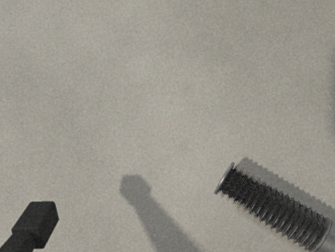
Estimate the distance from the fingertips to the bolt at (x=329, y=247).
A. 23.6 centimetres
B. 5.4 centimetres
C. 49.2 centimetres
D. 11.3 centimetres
B. 5.4 centimetres
